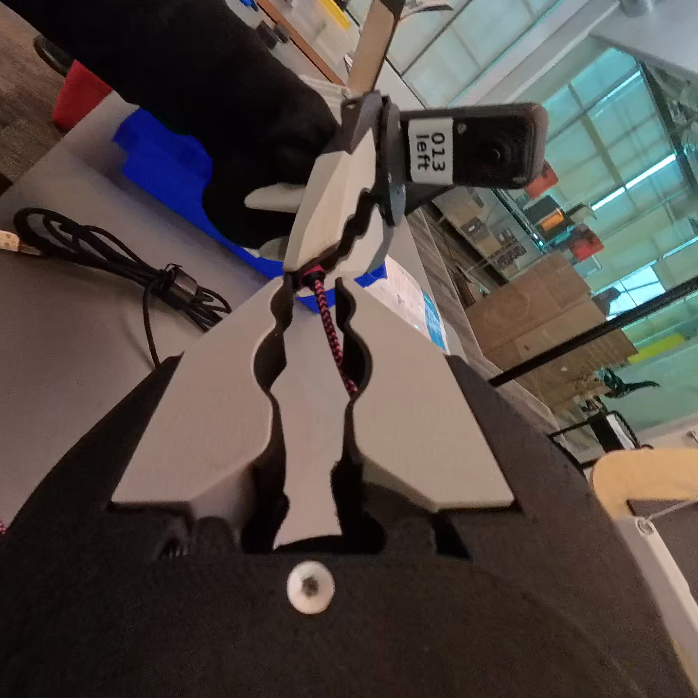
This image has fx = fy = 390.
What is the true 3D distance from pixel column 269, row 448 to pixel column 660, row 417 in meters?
Around 5.645m, point to point.

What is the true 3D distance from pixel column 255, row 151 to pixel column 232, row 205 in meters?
Around 0.036m, point to point.

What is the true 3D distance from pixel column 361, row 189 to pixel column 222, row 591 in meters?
Around 0.175m, point to point.

